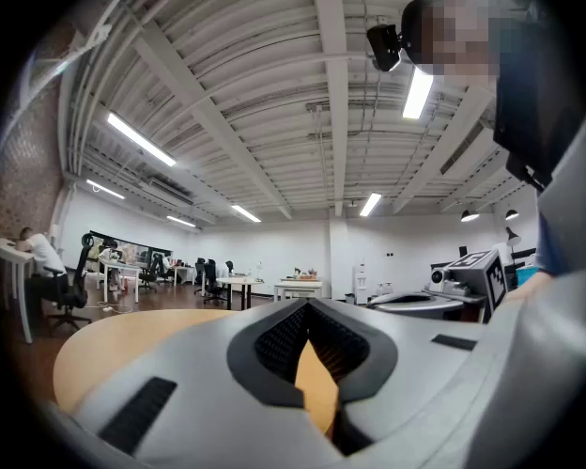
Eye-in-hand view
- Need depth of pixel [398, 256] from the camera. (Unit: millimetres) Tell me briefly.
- From the viewpoint of this photo, pixel [398, 256] is 3826 mm away.
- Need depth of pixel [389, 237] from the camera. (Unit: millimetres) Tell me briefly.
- From the viewpoint of this photo, pixel [389, 237] is 4002 mm away.
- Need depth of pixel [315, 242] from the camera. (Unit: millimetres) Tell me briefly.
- From the viewpoint of this photo, pixel [315, 242] is 4550 mm away.
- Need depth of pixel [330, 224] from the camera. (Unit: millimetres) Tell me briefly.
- From the viewpoint of this photo, pixel [330, 224] is 4447 mm away.
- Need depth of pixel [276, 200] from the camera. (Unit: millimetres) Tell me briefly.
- From the viewpoint of this photo, pixel [276, 200] is 3606 mm away.
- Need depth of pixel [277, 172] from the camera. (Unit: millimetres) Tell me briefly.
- From the viewpoint of this photo, pixel [277, 172] is 2843 mm away.
